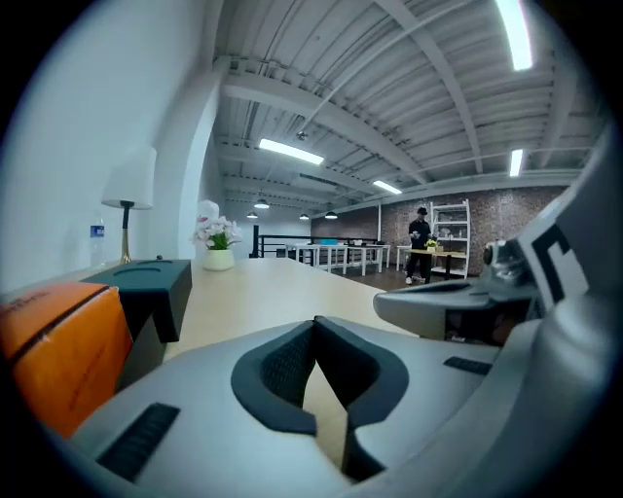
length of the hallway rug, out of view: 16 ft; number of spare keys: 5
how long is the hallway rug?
16 ft
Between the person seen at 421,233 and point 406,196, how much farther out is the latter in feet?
4.1 ft, approximately.
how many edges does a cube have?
a cube has 12 edges.
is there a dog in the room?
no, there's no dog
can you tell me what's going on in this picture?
a fisheye view from a gripper shows a long light wood table with a lamp, flowers and boxes on it, in a big open room where someone in dark clothes stands in the background.
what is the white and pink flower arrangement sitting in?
a round, pale pot
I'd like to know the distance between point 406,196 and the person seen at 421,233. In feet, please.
About 6.0 ft, straight-line.
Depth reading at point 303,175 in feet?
11.1 ft or so.
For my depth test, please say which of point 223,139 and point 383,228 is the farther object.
Farther: point 383,228
